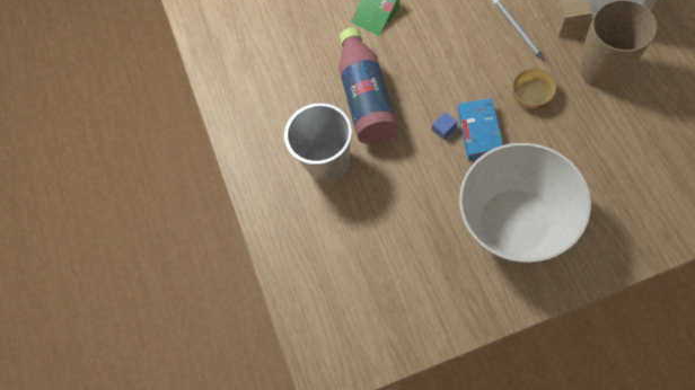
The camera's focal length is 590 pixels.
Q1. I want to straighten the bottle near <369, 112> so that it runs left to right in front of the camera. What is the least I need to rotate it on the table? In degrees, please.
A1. about 77 deg

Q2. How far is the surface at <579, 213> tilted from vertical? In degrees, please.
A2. about 18 deg

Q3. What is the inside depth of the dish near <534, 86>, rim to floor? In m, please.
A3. about 0.018 m

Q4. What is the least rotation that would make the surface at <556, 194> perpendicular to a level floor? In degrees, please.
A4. about 26 deg

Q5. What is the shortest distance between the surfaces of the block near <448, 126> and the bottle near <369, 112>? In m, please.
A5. about 0.047 m

